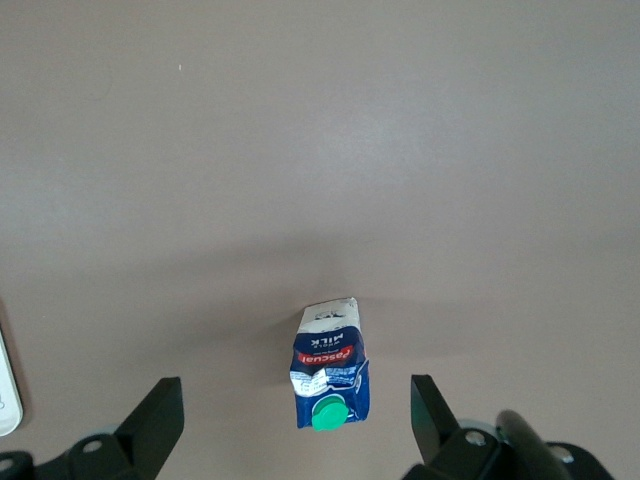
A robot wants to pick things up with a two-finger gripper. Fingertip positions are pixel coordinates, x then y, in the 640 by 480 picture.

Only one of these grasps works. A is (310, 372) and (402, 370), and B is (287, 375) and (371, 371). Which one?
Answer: B

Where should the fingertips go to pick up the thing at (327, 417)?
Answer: [[285, 388], [376, 378]]

